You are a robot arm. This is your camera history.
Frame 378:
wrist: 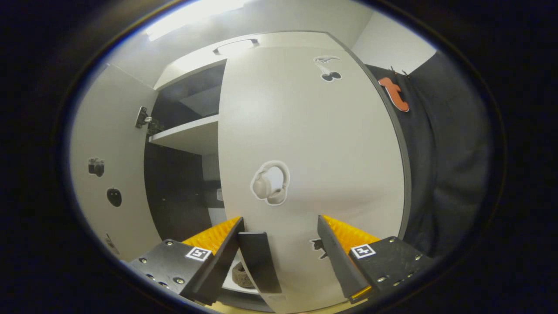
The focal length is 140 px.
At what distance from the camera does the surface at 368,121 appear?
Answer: around 6.2 inches
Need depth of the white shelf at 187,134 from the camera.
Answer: around 10.0 inches
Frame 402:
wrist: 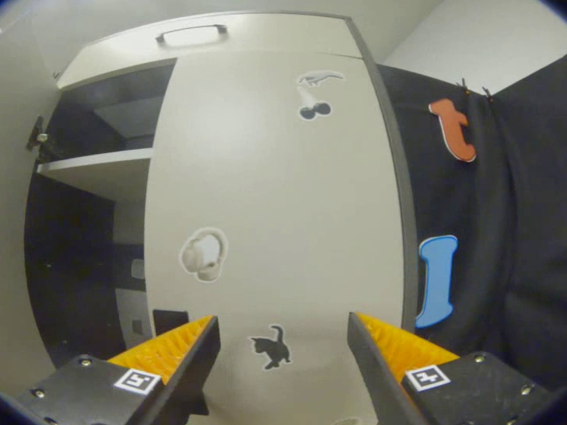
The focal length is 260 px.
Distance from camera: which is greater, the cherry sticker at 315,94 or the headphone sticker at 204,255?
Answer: the cherry sticker
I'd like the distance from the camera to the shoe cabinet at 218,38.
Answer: around 10.6 inches
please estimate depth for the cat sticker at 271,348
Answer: around 7.9 inches
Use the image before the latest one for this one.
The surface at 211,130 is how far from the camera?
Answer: around 10.1 inches
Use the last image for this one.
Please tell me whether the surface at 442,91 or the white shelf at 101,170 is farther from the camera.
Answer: the surface at 442,91
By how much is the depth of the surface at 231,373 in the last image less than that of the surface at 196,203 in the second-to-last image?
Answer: 7.9 inches
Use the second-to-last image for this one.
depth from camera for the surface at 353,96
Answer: around 6.5 inches
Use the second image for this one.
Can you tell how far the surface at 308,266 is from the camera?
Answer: around 8.5 inches
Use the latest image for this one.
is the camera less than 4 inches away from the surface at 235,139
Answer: no
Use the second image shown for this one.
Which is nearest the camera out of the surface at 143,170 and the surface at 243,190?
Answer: the surface at 243,190
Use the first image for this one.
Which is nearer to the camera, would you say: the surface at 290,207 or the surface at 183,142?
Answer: the surface at 290,207
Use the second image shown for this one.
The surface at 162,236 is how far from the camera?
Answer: around 8.5 inches
